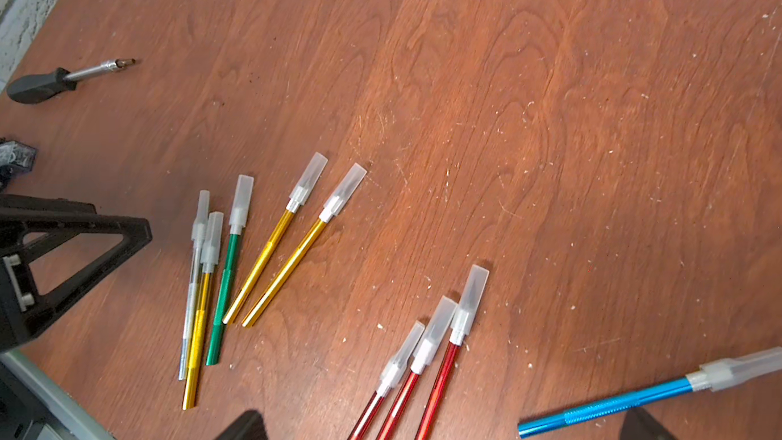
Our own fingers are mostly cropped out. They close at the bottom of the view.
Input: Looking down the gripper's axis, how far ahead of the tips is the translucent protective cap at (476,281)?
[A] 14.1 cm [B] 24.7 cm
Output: A
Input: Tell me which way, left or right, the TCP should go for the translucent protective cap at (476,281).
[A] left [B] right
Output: B
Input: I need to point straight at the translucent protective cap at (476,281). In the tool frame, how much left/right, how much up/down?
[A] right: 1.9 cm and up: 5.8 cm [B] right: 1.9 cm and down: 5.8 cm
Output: B
